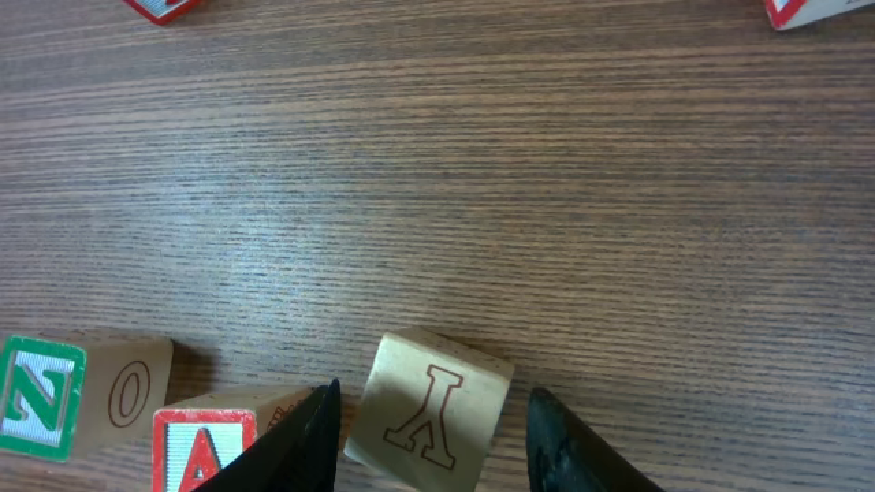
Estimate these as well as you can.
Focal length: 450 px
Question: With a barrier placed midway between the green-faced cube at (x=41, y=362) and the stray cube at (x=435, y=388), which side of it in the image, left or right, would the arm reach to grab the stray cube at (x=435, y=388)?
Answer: right

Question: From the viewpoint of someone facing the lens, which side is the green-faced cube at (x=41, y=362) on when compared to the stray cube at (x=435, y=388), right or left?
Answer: right

